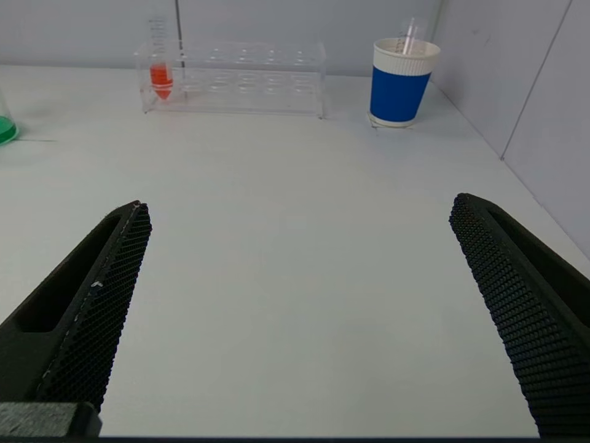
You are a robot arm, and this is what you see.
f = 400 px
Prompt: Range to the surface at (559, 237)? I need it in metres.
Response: 0.360

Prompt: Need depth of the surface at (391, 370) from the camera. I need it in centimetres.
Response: 24.2

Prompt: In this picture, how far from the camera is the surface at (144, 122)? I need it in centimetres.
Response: 48.9

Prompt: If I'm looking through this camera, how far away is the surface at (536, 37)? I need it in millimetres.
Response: 415

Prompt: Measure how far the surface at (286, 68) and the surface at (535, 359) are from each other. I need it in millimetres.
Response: 646

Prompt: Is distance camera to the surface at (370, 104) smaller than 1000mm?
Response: yes

